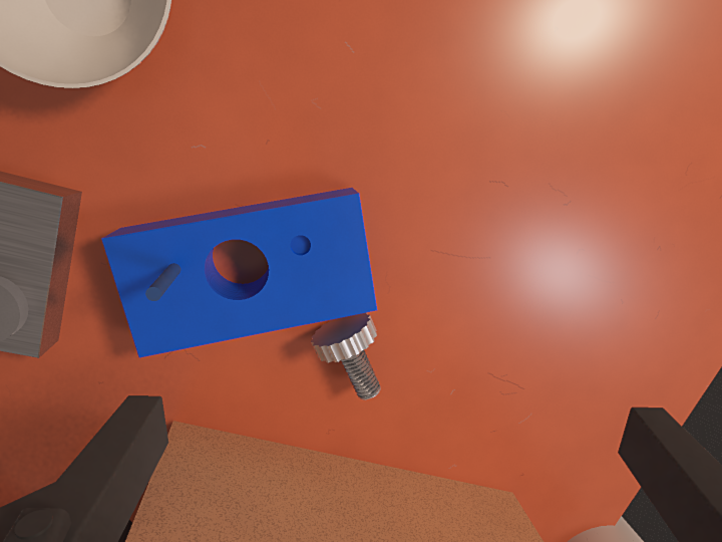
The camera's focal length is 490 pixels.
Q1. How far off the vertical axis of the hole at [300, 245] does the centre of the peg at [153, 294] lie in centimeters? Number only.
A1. 7

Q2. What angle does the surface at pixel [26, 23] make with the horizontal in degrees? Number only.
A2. 47

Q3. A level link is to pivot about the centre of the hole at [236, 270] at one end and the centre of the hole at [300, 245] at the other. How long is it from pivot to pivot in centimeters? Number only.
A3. 4

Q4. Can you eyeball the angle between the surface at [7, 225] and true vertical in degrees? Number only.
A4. 90

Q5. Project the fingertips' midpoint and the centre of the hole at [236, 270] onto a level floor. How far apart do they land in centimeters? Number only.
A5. 5

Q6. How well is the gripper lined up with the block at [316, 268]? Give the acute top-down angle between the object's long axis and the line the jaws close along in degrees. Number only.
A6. 11

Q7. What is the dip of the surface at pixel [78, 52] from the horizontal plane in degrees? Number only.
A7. 47

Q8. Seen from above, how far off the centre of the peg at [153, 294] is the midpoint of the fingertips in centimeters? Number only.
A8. 8

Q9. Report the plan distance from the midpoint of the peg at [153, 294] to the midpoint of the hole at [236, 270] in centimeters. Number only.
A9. 3

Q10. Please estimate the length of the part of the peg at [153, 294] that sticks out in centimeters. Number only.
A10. 4

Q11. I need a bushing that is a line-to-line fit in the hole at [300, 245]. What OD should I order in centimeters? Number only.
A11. 1

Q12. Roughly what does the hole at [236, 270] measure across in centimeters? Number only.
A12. 3

